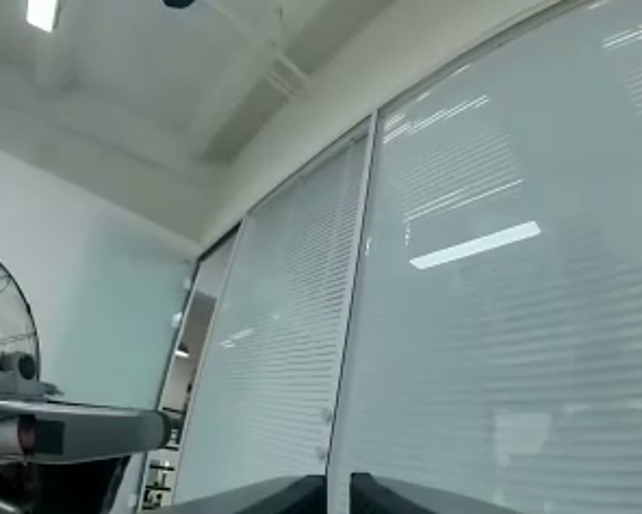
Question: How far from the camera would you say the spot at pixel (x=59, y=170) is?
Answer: Approximately 88.0 in.

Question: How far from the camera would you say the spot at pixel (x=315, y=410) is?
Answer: Approximately 32.4 in.

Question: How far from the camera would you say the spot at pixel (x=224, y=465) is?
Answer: Approximately 41.1 in.

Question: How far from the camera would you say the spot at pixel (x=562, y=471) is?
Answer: Approximately 14.0 in.

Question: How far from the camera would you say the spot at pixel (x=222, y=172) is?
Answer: Approximately 123.9 in.

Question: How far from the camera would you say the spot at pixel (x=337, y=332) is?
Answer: Approximately 35.7 in.

